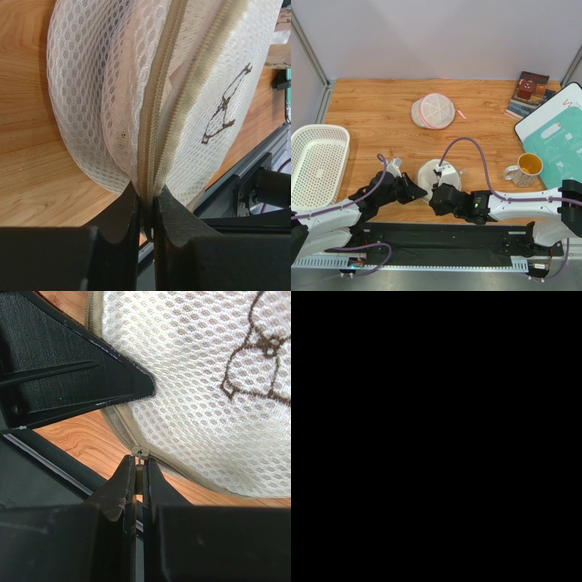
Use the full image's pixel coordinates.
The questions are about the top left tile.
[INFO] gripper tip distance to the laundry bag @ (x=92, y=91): 5.7 centimetres
